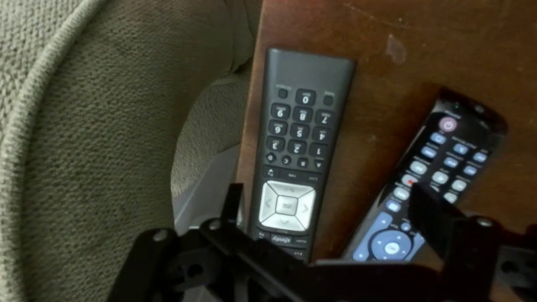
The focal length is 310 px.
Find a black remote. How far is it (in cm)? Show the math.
Position in the image: (306, 81)
Opposite edges: (257, 143), (330, 161)
Apparent span = √((330 - 257)² + (161 - 143)²) = 75 px
Physical span ≈ 4.5 cm
Depth = focal length × physical span / apparent span = 310 × 4.5 / 75 = 18.6 cm
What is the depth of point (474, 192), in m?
0.215
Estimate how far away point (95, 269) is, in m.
0.153
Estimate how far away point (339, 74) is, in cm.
16.9
